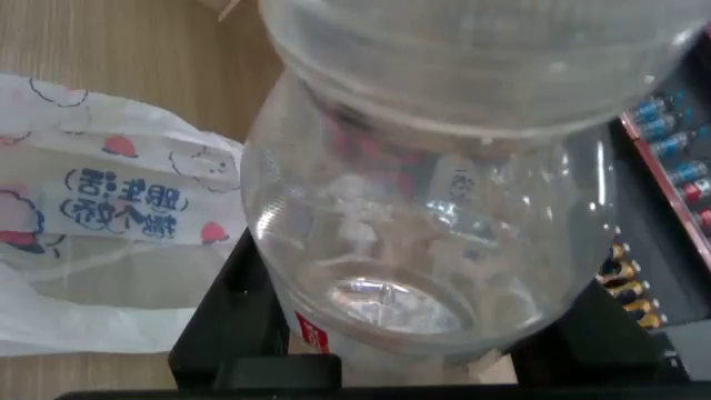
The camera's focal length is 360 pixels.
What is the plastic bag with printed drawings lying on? It is lying on a wood-grain surface.
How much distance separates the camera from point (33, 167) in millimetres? Around 309 millimeters.
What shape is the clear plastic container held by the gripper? It is rounded, like a cylinder with bulging sides.
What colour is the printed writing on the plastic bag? The writing on the bag is blue.
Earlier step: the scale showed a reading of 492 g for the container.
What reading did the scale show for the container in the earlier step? 492 g
